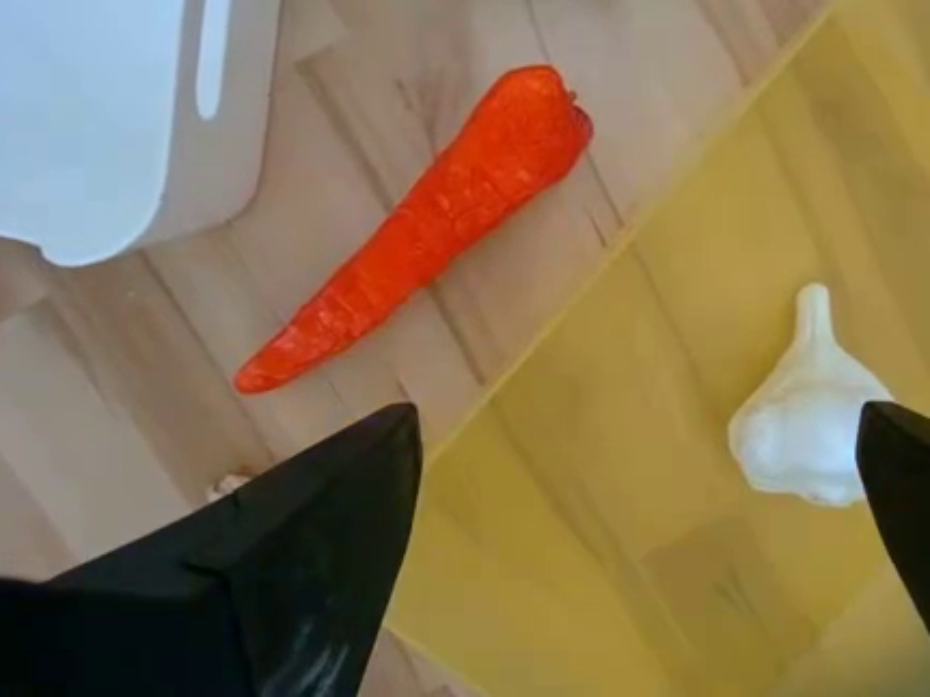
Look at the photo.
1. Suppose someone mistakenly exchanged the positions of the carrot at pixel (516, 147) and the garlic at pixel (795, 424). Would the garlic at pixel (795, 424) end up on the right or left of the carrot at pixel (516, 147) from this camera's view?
left
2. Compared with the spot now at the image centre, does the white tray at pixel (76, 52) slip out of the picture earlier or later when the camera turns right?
earlier
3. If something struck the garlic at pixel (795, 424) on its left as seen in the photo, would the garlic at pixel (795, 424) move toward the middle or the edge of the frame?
the edge
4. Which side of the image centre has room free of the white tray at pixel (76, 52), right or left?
right
